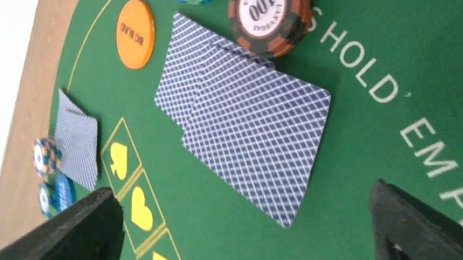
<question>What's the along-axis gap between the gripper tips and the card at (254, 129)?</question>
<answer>roughly 66mm</answer>
